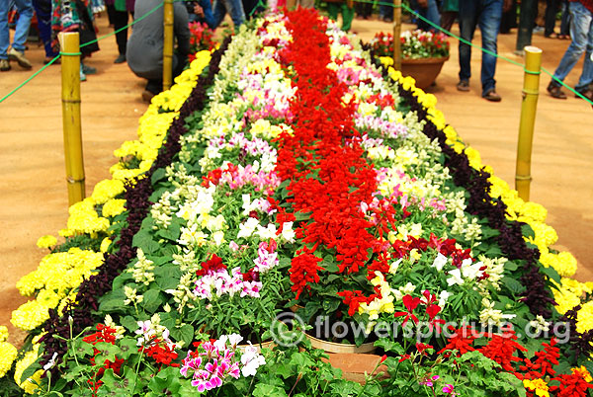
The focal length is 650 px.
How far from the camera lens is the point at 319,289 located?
2715mm

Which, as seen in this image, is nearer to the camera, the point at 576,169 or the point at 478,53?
the point at 576,169

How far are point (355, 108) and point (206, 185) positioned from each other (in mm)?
1779

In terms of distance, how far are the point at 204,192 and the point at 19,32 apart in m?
6.72

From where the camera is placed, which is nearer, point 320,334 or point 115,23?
point 320,334

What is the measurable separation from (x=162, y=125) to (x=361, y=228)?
8.17ft

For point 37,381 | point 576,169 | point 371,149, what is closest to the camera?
point 37,381

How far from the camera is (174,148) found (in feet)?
14.3

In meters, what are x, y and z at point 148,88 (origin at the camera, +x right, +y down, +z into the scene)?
(-1.77, -1.32, 7.82)

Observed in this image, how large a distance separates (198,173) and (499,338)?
2.27 meters

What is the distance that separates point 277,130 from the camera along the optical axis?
4461 millimetres

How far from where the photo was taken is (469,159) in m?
4.66

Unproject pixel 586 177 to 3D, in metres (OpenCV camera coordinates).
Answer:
(2.67, -0.20, 6.01)

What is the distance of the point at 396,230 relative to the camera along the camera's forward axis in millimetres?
3281

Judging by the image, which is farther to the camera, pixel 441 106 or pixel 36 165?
pixel 441 106

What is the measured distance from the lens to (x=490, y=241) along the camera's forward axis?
11.1ft

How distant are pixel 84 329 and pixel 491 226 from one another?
2.11m

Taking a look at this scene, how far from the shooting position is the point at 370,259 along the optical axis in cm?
293

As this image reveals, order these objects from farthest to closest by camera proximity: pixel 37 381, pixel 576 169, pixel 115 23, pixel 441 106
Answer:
pixel 115 23 → pixel 441 106 → pixel 576 169 → pixel 37 381

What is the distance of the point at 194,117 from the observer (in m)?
5.09

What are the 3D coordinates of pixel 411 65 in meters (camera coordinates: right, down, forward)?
(1.47, -1.70, 8.37)

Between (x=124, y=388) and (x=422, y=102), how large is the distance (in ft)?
14.2

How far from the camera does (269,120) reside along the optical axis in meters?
4.79
